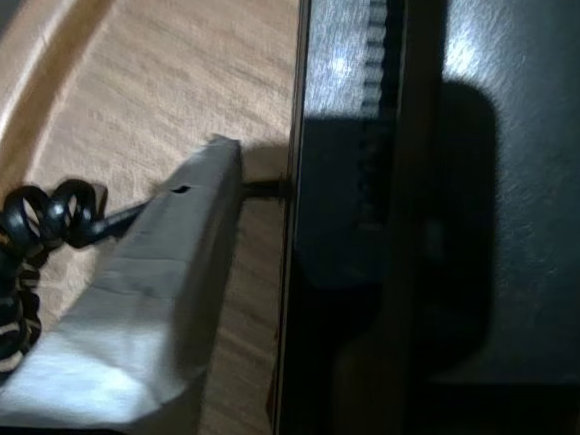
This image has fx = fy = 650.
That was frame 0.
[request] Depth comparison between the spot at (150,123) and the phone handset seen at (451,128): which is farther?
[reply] spot at (150,123)
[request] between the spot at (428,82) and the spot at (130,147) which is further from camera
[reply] spot at (130,147)
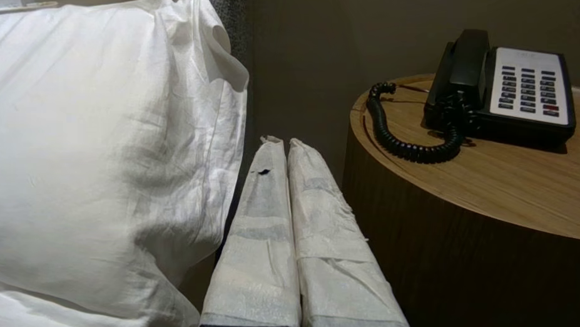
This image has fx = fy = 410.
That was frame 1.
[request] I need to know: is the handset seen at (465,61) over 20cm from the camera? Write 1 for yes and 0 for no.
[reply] 1
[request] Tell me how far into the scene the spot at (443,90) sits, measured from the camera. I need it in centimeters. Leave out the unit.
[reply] 49.8
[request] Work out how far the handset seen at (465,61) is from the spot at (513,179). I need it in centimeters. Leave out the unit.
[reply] 17.2
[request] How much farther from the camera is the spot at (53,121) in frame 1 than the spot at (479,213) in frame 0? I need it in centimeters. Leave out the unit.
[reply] 24.0
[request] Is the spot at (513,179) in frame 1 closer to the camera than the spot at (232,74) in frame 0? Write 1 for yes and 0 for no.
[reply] 0
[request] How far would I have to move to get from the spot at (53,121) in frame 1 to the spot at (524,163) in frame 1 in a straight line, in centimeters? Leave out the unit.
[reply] 46.6
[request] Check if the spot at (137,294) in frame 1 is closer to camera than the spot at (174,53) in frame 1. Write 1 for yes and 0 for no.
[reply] 1
